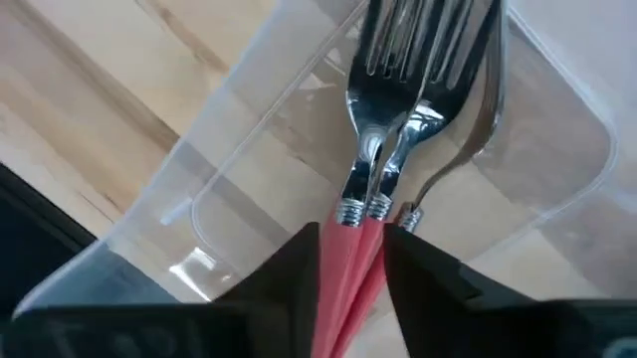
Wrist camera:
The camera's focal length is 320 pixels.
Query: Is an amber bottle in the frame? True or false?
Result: False
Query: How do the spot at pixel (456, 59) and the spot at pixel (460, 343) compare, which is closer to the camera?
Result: The spot at pixel (460, 343)
